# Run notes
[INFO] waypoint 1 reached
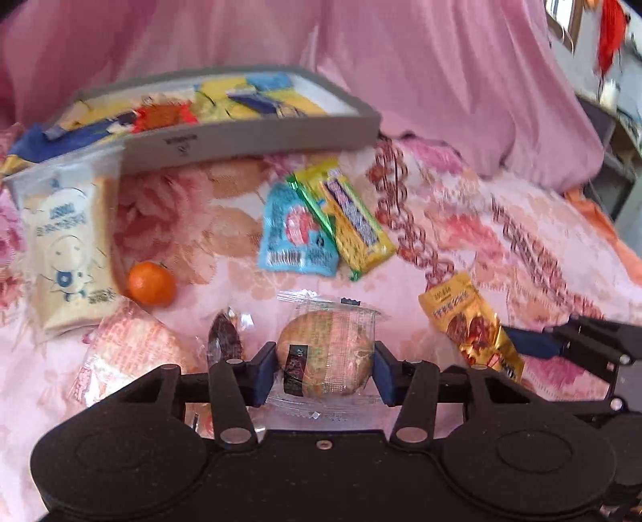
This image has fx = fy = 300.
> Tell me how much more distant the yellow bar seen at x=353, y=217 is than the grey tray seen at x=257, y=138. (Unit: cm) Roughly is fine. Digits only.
4
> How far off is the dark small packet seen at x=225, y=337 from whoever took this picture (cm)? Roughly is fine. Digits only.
18
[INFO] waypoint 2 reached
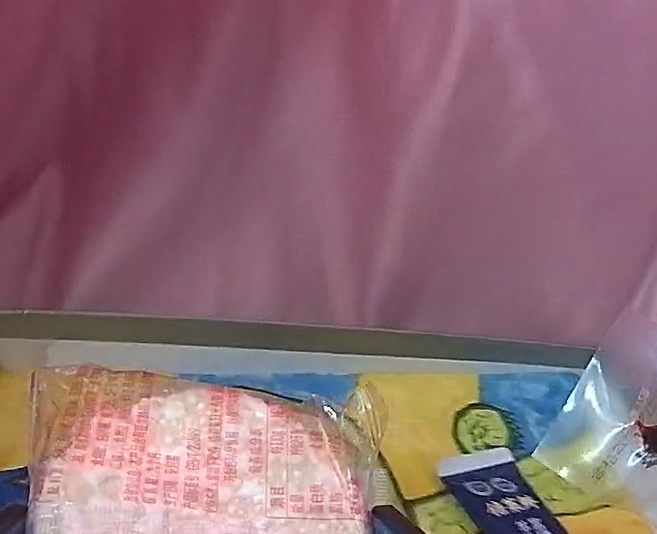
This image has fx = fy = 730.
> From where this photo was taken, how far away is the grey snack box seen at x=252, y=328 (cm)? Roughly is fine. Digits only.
34
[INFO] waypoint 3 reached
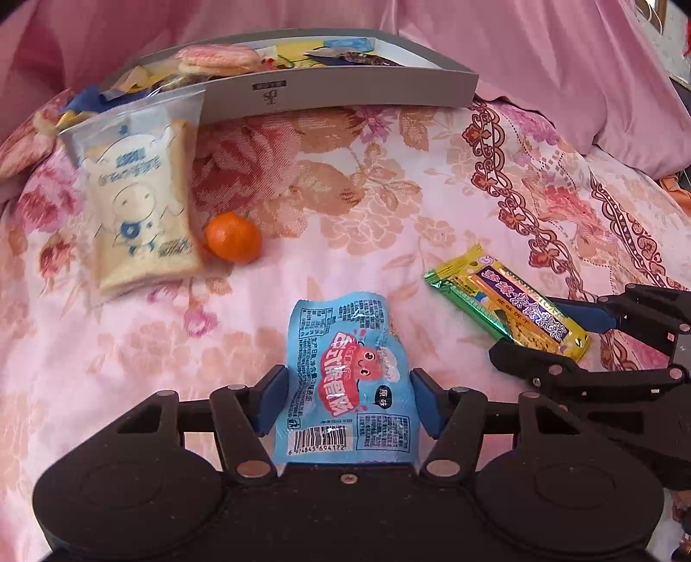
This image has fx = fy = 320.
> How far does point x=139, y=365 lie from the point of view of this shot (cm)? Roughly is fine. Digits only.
15
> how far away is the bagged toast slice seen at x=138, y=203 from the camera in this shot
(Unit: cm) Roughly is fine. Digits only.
16
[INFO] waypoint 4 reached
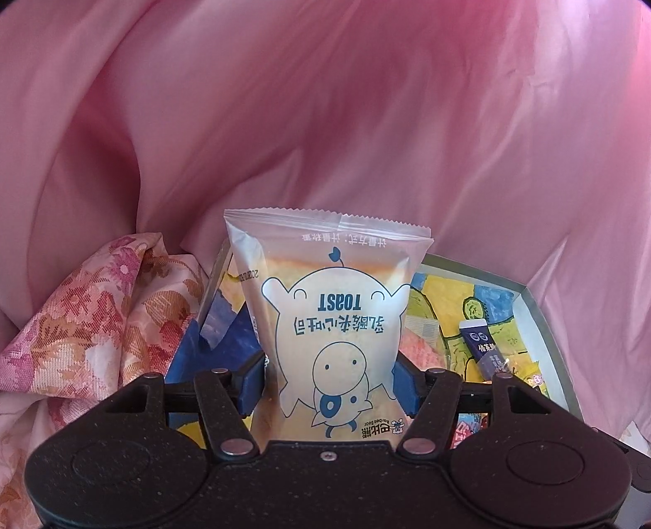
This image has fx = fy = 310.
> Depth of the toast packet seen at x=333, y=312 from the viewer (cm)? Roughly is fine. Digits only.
12
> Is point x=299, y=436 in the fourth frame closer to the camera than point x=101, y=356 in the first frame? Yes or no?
Yes.
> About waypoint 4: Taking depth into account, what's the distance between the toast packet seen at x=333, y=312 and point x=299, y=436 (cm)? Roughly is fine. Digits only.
6
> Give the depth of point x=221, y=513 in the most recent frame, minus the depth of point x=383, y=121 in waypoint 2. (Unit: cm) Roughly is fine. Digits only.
-32
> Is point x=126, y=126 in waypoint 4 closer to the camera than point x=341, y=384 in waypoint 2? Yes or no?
Yes.
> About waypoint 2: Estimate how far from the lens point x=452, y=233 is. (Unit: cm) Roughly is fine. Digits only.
36
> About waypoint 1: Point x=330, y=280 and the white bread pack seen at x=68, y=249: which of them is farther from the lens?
point x=330, y=280
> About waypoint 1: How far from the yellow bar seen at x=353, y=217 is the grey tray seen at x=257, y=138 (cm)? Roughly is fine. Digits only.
11
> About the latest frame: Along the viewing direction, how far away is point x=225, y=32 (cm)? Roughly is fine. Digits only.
14
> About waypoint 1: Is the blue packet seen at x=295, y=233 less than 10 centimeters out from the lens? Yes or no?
No.
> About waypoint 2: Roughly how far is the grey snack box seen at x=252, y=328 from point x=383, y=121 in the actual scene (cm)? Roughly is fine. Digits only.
12
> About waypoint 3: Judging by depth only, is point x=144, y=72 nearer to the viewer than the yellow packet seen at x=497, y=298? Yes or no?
No.
